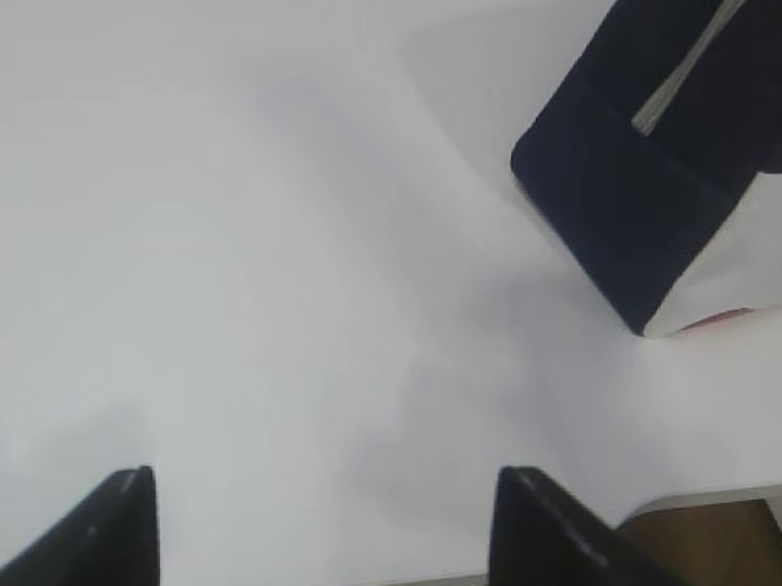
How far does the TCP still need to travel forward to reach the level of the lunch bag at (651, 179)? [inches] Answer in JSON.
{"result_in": 10.5}
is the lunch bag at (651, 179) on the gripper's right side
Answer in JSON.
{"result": true}
